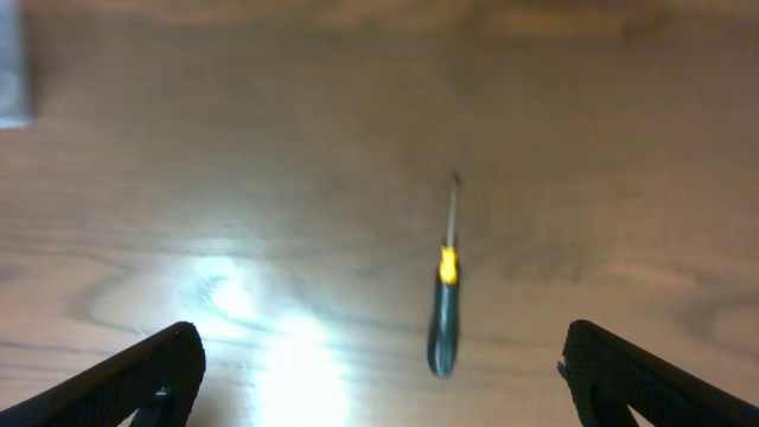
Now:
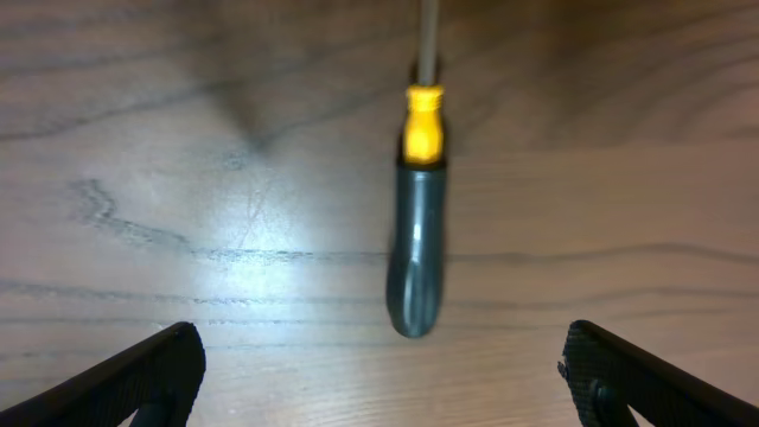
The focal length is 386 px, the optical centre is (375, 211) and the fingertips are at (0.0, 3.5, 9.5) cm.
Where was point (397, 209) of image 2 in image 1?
[435, 303]
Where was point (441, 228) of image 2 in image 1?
[456, 316]
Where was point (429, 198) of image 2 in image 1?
[450, 299]
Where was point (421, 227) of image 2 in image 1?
[446, 314]
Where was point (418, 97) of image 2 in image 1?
[445, 251]
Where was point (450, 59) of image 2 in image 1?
[461, 237]
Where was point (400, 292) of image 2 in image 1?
[433, 348]
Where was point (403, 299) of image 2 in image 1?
[435, 352]
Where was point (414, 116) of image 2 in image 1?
[444, 260]
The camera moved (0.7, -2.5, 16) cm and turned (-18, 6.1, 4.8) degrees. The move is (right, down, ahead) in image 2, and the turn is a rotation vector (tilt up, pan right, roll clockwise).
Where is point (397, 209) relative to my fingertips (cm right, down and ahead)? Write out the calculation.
Same point in image 1: (435, 303)
Lens distortion: small, but the shift is too small to rely on once the turn is undone
Estimated depth ≈ 13.4 cm
Right of the camera = (x − centre x) × depth / focal length = (397 − 375) × 13.4 / 386 = 0.8 cm
Down from the camera = (y − centre y) × depth / focal length = (209 − 211) × 13.4 / 386 = -0.1 cm
From the fingertips = (right, down, depth) − fingertips = (0.8, -0.1, 13.4) − (0.0, 3.5, 9.5) = (0.8, -3.6, 3.9) cm
Between the fingers? no
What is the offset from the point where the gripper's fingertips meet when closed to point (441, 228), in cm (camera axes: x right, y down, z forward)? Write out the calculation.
Same point in image 1: (456, 316)
Lens distortion: small
Corrected for the turn = (456, 316) rotated by (18, -6.1, -4.8) degrees = (415, 187)
Parallax in y = 187 − 228 = -41 px
Pixels from centre = 187 − 211 = -24 px
Depth = (focal length × move down − pixels from centre × move ahead) / parallax = (386 × (-2.5) − (-24) × 16) / (-41) = (-965 − (-384)) / (-41) = -581 / (-41) = 14.2 cm
Right of the camera = (x − centre x) × depth / focal length = (441 − 375) × 14.2 / 386 = 2.4 cm
Down from the camera = (y − centre y) × depth / focal length = (228 − 211) × 14.2 / 386 = 0.6 cm
From the fingertips = (right, down, depth) − fingertips = (2.4, 0.6, 14.2) − (0.0, 3.5, 9.5) = (2.4, -2.9, 4.7) cm
Between the fingers? no
